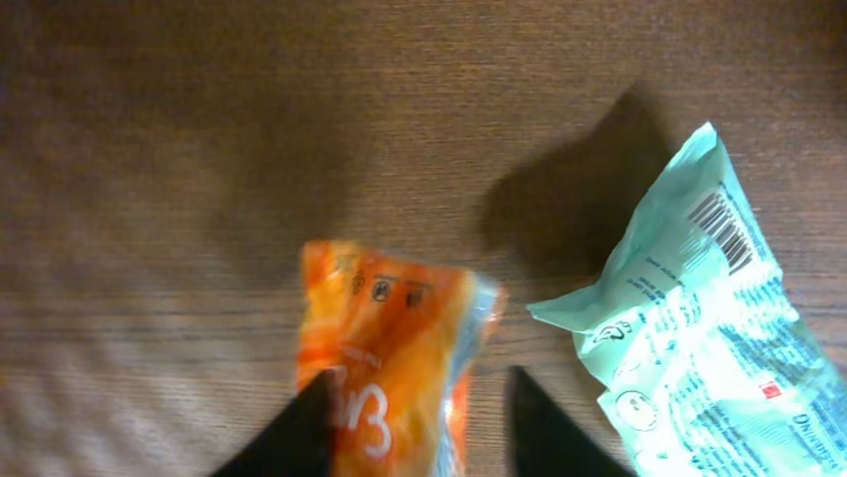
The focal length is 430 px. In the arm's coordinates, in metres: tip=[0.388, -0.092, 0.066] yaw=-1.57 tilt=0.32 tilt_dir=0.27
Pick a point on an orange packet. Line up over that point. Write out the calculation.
Orange packet: at (401, 316)
Spot straight below the gripper: (420, 391)
Error right in the image ~ -0.004 m
Error up in the image ~ 0.018 m
Image right, in the arm's axes = (cos(yaw), sin(yaw)) = (cos(-1.57), sin(-1.57)) = (0.001, -1.000)
Image up, in the arm's axes = (-sin(yaw), cos(yaw)) = (1.000, 0.001)
Move = error right * image right + error up * image up = -0.004 * (0.001, -1.000) + 0.018 * (1.000, 0.001) = (0.018, 0.004) m
Goal = tip + move = (0.388, -0.092) + (0.018, 0.004) = (0.406, -0.088) m
Length of the move = sqrt(0.018**2 + 0.004**2) = 0.018 m
Lined up to begin with (within 0.02 m)? 0.018 < 0.02, so yes
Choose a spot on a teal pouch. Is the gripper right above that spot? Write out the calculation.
Teal pouch: at (721, 402)
Spot straight below the gripper: (420, 391)
Error right in the image ~ 0.092 m
Error up in the image ~ -0.022 m
Image right, in the arm's axes = (cos(yaw), sin(yaw)) = (cos(-1.57), sin(-1.57)) = (0.001, -1.000)
Image up, in the arm's axes = (-sin(yaw), cos(yaw)) = (1.000, 0.001)
Move = error right * image right + error up * image up = 0.092 * (0.001, -1.000) + (-0.022) * (1.000, 0.001) = (-0.022, -0.092) m
Goal = tip + move = (0.388, -0.092) + (-0.022, -0.092) = (0.366, -0.184) m
Length of the move = sqrt((-0.022)**2 + (-0.092)**2) = 0.095 m
Lined up (within 0.02 m)? 0.095 >= 0.02, so no
